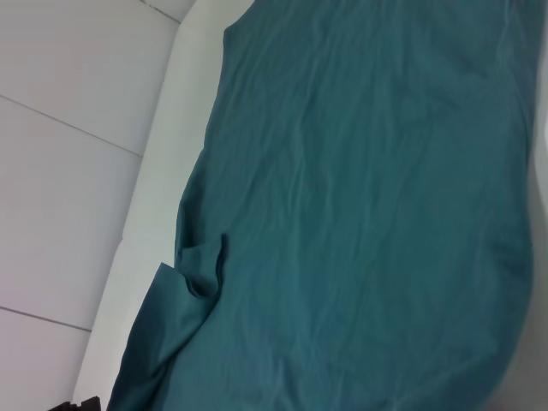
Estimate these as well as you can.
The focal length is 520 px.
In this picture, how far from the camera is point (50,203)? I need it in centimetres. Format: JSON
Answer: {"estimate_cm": 101.5}
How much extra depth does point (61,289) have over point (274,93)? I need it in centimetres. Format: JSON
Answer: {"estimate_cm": 36.5}
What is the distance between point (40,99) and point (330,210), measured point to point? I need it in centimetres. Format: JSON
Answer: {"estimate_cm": 82.5}
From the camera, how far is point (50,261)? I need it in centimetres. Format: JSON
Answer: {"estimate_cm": 98.6}
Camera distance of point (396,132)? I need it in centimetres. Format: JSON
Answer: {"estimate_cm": 42.4}
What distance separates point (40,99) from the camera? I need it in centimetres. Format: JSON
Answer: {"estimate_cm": 106.0}
